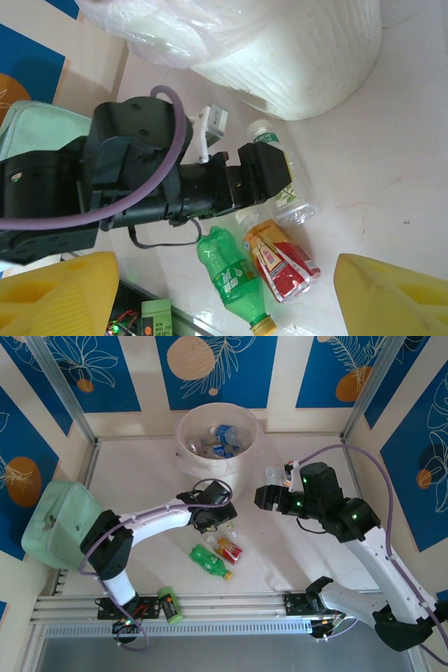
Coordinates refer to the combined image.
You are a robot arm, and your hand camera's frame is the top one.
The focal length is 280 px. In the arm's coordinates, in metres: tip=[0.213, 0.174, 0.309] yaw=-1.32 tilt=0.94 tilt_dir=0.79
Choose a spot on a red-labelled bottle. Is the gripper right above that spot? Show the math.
Red-labelled bottle: pixel (280, 262)
Spot straight below the gripper: (370, 256)
Error right in the image ≈ -0.091 m
Error up in the image ≈ -0.007 m
Image right, in the arm's axes = (cos(yaw), sin(yaw)) = (cos(-1.32), sin(-1.32)) = (0.248, -0.969)
Image up, in the arm's axes = (-sin(yaw), cos(yaw)) = (0.969, 0.248)
Move = error right × image right + error up × image up = -0.091 × (0.248, -0.969) + (-0.007) × (0.969, 0.248) = (-0.029, 0.086) m
Target = tip + move = (0.213, 0.174) + (-0.029, 0.086) = (0.184, 0.260) m
Distance to move = √((-0.029)² + 0.086²) = 0.091 m
Lined up (within 0.02 m)? 0.091 ≥ 0.02, so no
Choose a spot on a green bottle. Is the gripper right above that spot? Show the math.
Green bottle: pixel (235, 276)
Spot straight below the gripper: (370, 256)
Error right in the image ≈ -0.160 m
Error up in the image ≈ -0.026 m
Image right, in the arm's axes = (cos(yaw), sin(yaw)) = (cos(-1.32), sin(-1.32)) = (0.248, -0.969)
Image up, in the arm's axes = (-sin(yaw), cos(yaw)) = (0.969, 0.248)
Move = error right × image right + error up × image up = -0.160 × (0.248, -0.969) + (-0.026) × (0.969, 0.248) = (-0.065, 0.149) m
Target = tip + move = (0.213, 0.174) + (-0.065, 0.149) = (0.148, 0.323) m
Distance to move = √((-0.065)² + 0.149²) = 0.163 m
Lined up (within 0.02 m)? 0.163 ≥ 0.02, so no
